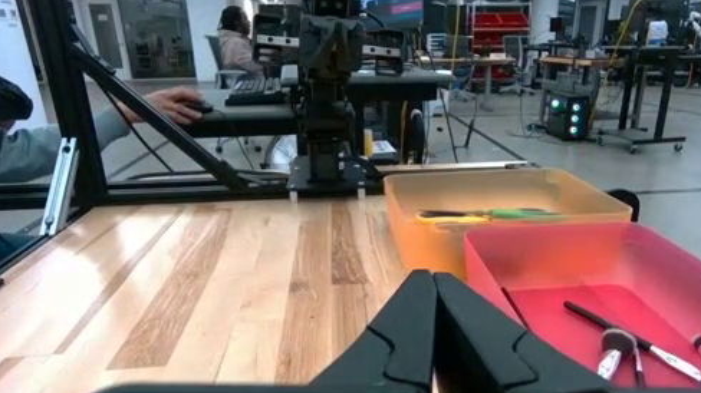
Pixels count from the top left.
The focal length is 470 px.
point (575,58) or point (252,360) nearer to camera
Point (252,360).

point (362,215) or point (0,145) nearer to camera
Point (362,215).

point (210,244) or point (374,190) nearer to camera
Point (210,244).

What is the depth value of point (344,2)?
0.598 metres.

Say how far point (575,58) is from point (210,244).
4.874 metres.

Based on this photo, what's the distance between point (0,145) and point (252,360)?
0.667 metres.

